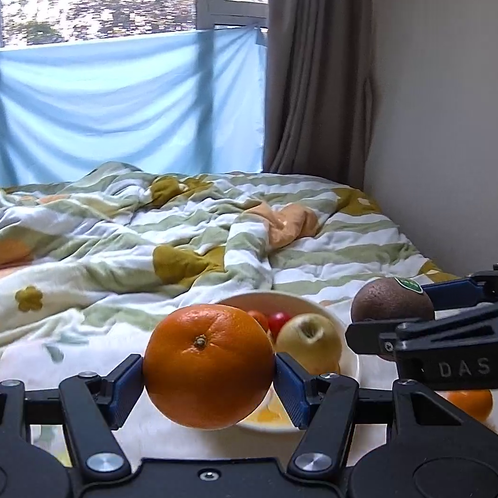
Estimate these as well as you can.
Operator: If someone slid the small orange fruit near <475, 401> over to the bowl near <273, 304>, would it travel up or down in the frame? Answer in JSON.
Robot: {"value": "up"}
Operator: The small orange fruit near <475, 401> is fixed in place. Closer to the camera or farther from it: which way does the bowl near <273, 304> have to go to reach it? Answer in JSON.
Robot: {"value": "closer"}
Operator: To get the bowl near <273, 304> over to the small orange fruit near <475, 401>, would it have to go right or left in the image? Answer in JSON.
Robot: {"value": "right"}
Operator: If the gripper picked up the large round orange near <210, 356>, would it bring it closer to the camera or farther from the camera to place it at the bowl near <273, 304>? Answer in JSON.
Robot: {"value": "farther"}
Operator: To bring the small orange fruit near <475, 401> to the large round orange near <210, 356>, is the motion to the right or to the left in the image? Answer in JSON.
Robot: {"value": "left"}
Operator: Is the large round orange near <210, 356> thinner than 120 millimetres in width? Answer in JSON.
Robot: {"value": true}
